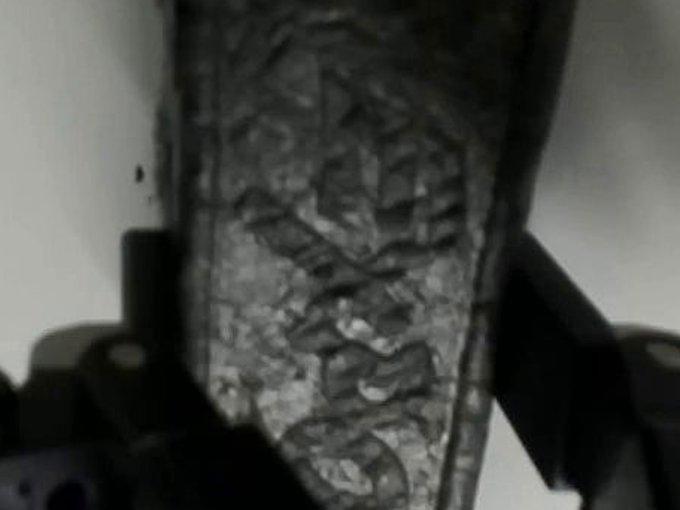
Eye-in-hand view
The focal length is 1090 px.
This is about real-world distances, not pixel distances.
The straight-line distance between the spot at pixel column 343, row 126 and the spot at pixel column 212, row 300 is 1.2 inches.
The spot at pixel column 486, row 243 has a depth from the camera of 5.9 inches.
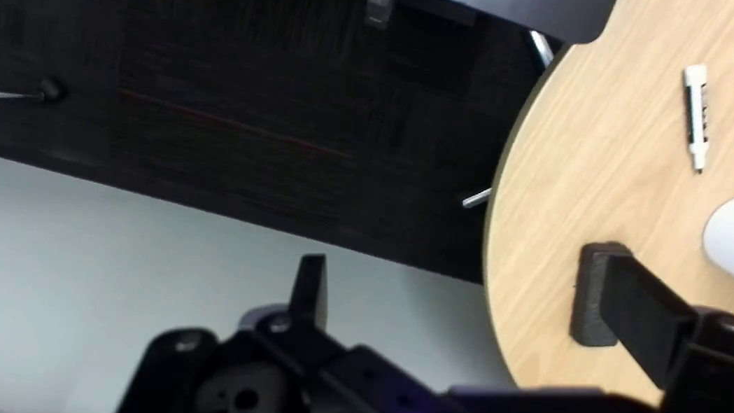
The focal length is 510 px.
The straight-line distance between the spot at pixel column 106, row 197 and the spot at pixel column 448, row 262 is 34.1 inches.
The spot at pixel column 350, row 169 has a depth from the camera of 52.2 inches.
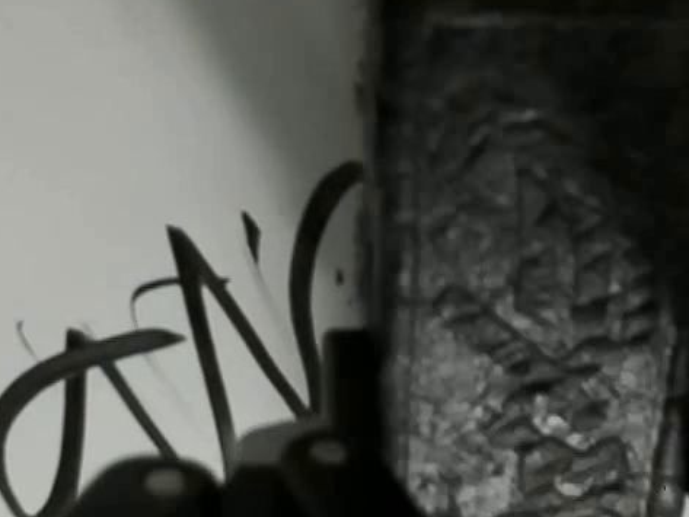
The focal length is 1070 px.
The straight-line distance between the spot at pixel column 197, row 491 and the spot at pixel column 309, row 35 is 3.1 inches.
The spot at pixel column 197, row 491 has a depth from the camera of 4.5 inches.
